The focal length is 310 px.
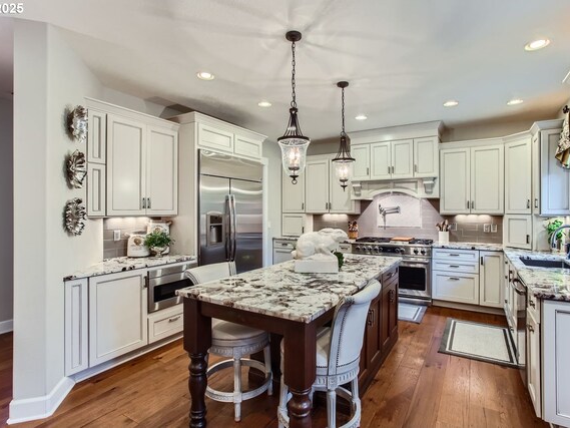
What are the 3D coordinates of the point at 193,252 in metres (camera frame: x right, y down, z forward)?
(-1.05, 0.44, 3.66)

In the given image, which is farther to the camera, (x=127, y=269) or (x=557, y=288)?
(x=127, y=269)

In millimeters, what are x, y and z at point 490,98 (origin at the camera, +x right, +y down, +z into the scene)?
(2383, -1336, 3524)

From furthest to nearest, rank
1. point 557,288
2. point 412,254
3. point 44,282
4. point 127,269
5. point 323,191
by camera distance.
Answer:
point 323,191 > point 412,254 > point 127,269 > point 44,282 > point 557,288

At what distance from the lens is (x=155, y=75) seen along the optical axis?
3.08 m

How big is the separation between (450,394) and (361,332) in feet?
4.00

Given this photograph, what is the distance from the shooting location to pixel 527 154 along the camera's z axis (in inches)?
151

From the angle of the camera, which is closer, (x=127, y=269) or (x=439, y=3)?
(x=439, y=3)

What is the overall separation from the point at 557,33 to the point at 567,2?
1.35 ft

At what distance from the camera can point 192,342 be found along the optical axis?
194 centimetres

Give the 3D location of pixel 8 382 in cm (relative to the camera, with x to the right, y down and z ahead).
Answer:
(-225, 137, 266)

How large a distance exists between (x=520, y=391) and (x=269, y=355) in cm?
197

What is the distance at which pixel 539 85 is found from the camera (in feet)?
10.3

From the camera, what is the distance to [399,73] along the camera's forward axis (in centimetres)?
292

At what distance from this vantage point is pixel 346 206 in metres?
5.45

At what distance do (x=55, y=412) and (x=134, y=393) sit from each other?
0.49 m

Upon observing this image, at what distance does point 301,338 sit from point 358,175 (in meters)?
3.96

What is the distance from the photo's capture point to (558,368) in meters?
1.77

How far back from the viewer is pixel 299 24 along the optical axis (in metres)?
2.18

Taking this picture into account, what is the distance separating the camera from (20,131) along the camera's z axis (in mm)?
2247

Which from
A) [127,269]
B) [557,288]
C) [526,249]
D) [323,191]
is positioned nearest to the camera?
[557,288]

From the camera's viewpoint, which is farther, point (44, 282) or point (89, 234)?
point (89, 234)

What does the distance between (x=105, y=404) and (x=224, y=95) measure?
3.08 metres
